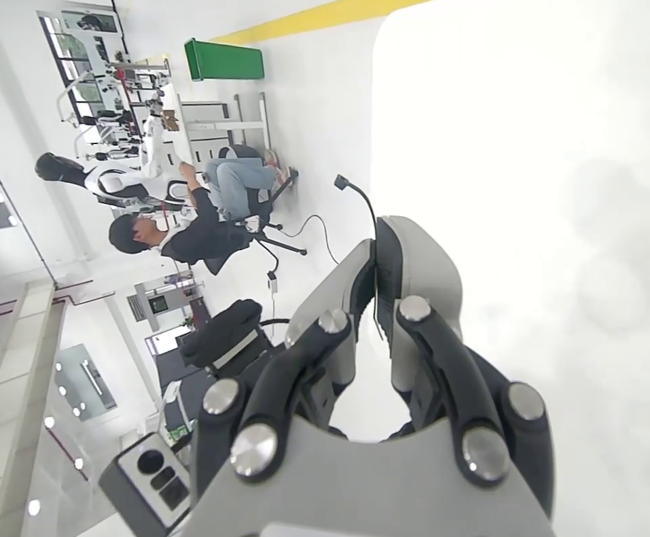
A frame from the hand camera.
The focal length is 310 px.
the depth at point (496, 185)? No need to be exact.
Depth: 29 cm.

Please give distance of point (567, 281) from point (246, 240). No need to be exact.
216 cm or so.

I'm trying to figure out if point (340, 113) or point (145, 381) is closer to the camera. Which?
Should be point (340, 113).

